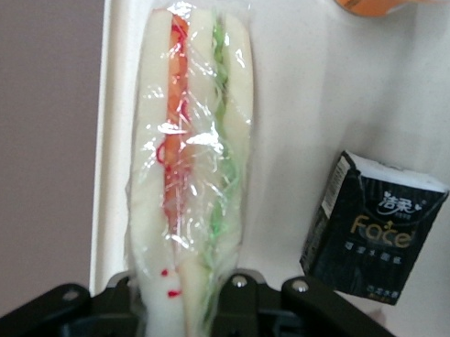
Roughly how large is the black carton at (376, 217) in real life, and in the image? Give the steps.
Physical size ≈ 7.2 cm
Edge pixels: (348, 294), (395, 168)
Size in pixels = sqrt((395 - 348)^2 + (294 - 168)^2) = 134 px
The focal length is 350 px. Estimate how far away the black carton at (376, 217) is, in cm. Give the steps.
Depth = focal length * physical size / size in pixels = 350 * 7.2 / 134 = 18.8 cm
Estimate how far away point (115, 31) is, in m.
0.193
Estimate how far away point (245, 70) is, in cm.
17.1
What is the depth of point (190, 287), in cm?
12.1
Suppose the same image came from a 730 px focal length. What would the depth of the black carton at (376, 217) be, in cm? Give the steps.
Depth = focal length * physical size / size in pixels = 730 * 7.2 / 134 = 39.2 cm
